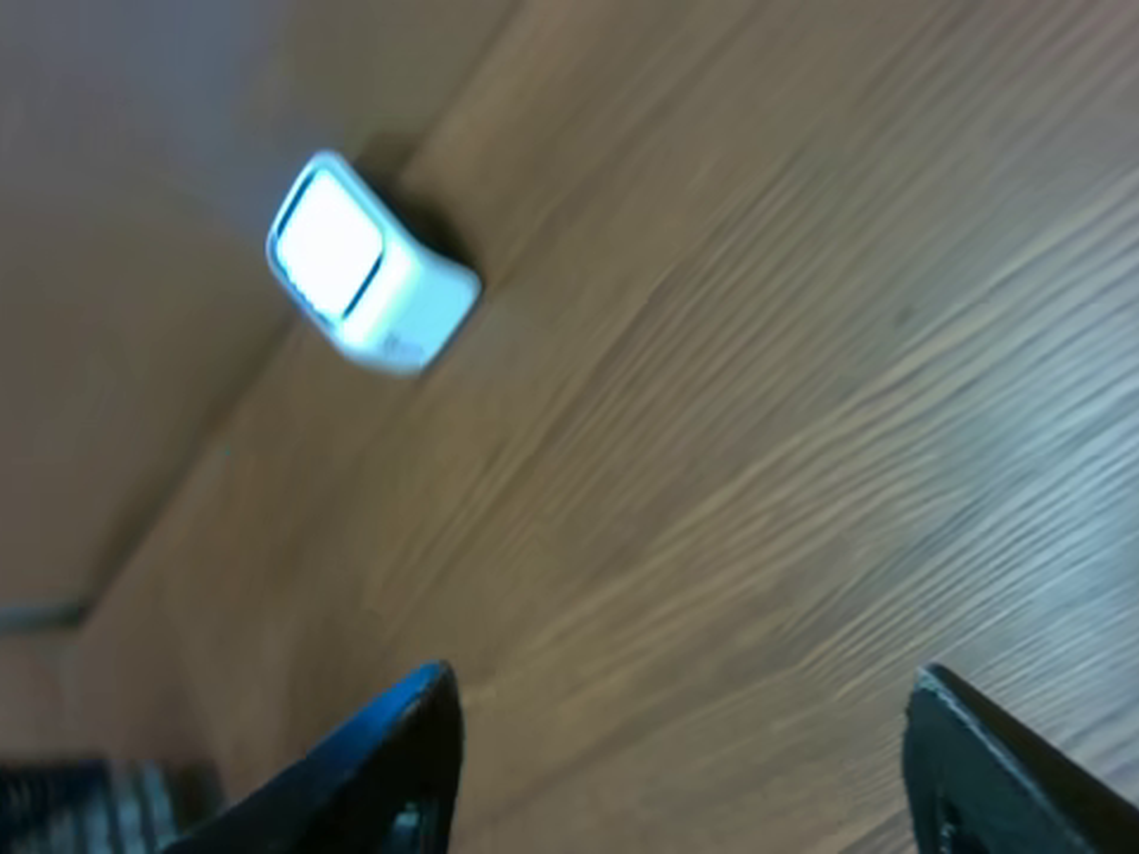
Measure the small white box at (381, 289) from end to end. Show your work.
Real span ~ 13.9 cm
Edges: (283, 204), (444, 344)
Span in pixels = sqrt((444 - 283)**2 + (344 - 204)**2) = 213 px
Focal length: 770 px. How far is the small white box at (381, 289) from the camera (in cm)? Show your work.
Distance from the camera = focal length * real span / span in pixels = 770 * 13.9 / 213 = 50.2 cm
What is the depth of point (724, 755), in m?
0.382
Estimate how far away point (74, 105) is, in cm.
46.5
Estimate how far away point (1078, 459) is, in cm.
29.9
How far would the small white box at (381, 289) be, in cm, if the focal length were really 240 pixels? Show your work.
Distance from the camera = focal length * real span / span in pixels = 240 * 13.9 / 213 = 15.7 cm
